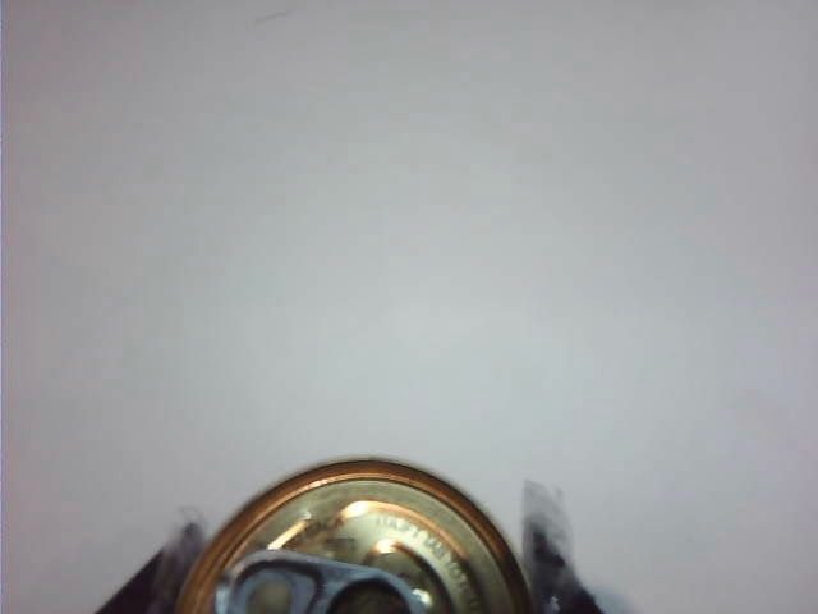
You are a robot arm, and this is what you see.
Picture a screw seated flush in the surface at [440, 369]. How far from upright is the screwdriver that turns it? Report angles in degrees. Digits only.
0
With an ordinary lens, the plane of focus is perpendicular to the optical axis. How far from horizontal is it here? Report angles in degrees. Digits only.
38
